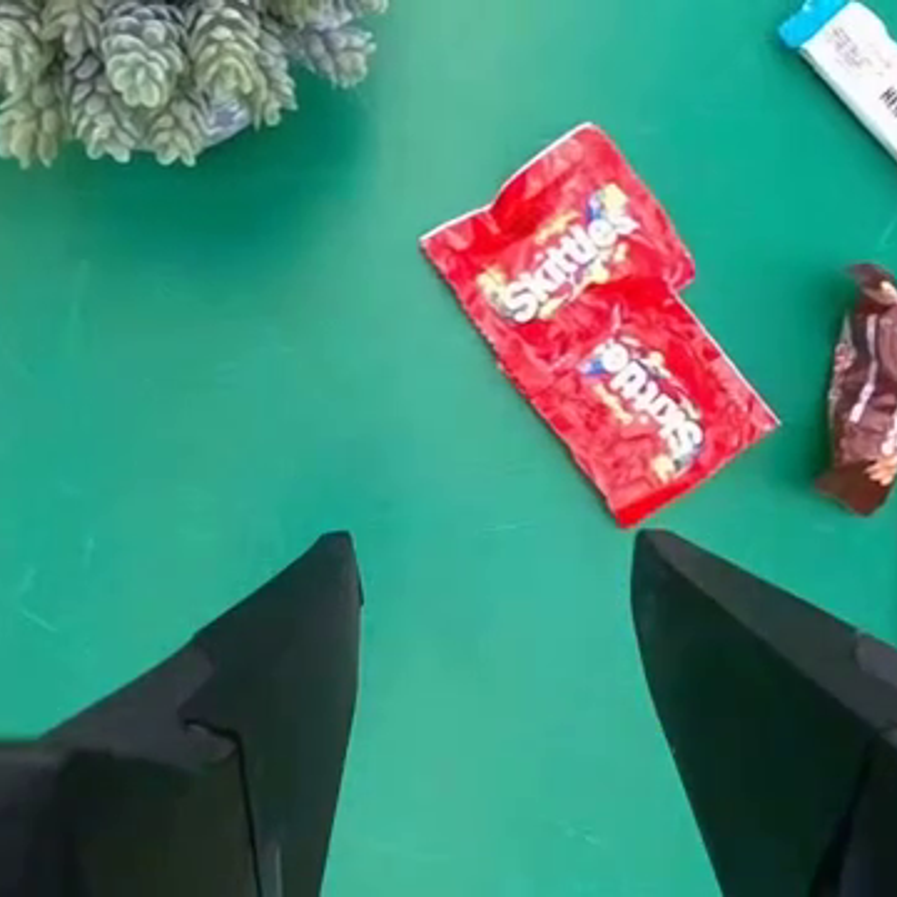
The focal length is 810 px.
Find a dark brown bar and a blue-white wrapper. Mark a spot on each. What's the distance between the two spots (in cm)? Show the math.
Dark brown bar: at (870, 387), depth ≈ 29.6 cm
Blue-white wrapper: at (888, 93), depth ≈ 31.5 cm
Difference across the image ≈ 11.9 cm
Depth difference = 31.5 - 29.6 = 1.9 cm
Total distance = √(difference across the image² + depth difference²) = √(11.9² + 1.9²) = 12.1 cm
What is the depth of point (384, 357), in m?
0.30
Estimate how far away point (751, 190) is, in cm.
31.9
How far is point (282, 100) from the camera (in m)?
0.23
